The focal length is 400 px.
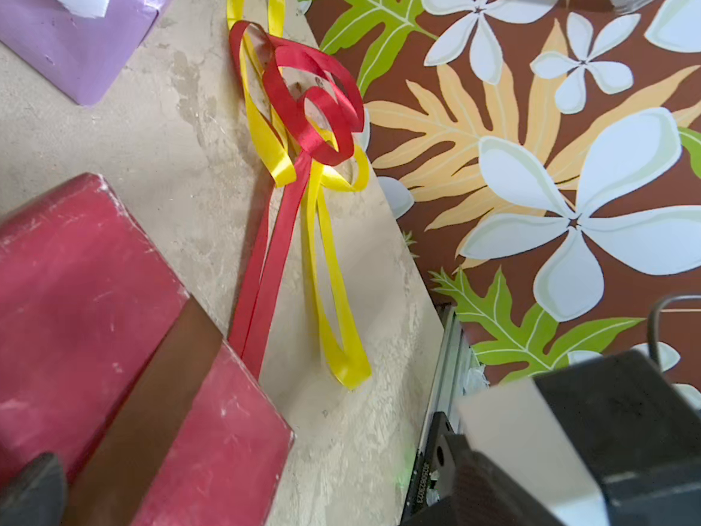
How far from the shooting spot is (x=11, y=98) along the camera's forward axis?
0.164m

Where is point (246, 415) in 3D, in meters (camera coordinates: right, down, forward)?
(-0.040, 0.054, 0.151)

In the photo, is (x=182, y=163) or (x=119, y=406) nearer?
(x=119, y=406)

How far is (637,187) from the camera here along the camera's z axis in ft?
1.801

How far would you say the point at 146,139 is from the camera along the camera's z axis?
0.232 meters

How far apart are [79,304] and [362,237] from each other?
38.1 cm

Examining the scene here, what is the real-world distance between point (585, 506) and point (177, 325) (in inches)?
4.54

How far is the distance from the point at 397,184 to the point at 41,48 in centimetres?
51.9

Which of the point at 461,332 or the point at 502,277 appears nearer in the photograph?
the point at 502,277

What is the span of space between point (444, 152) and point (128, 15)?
0.495 metres

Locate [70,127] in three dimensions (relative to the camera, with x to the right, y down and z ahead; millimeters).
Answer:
(-150, -68, 188)

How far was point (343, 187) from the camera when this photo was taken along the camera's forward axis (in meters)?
0.438

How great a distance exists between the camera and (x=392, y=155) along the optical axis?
2.042 feet

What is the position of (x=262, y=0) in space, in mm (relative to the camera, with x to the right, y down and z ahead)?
(-97, -268, 420)

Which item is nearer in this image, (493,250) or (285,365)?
(285,365)

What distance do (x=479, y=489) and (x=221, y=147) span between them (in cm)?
26.9

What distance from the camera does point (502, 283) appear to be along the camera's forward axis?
0.649 m

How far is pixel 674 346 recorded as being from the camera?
61.0cm

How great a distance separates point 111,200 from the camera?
0.398ft

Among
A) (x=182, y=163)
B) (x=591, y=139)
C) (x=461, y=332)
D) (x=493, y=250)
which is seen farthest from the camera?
(x=461, y=332)

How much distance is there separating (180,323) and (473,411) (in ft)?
0.308

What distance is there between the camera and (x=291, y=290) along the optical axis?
0.327 metres

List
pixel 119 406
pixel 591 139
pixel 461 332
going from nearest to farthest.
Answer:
pixel 119 406 → pixel 591 139 → pixel 461 332
